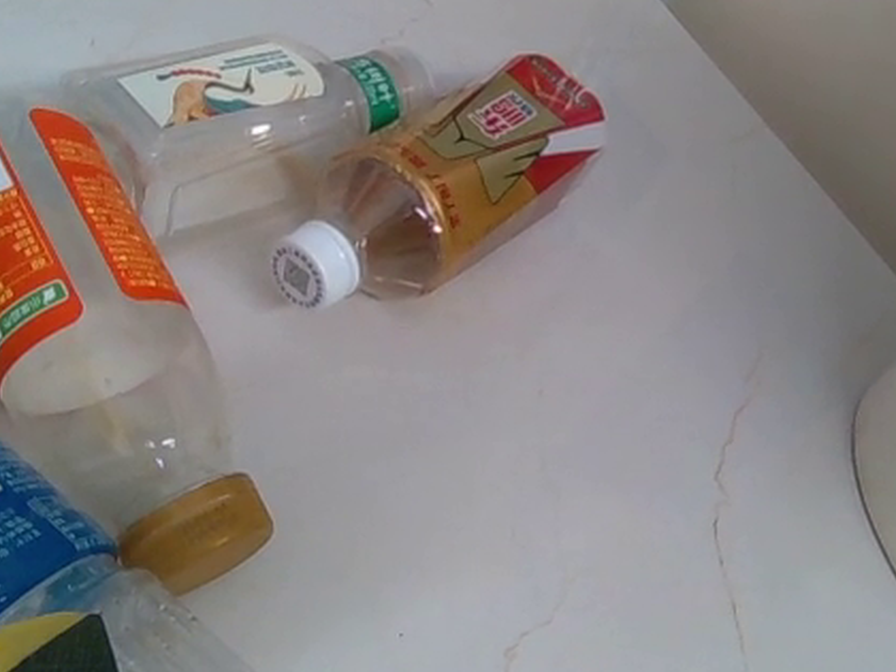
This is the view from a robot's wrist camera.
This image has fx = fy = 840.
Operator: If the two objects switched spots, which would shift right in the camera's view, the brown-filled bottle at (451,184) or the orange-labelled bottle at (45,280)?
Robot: The orange-labelled bottle
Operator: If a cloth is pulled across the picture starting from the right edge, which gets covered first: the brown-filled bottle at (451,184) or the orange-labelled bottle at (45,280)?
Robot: The brown-filled bottle
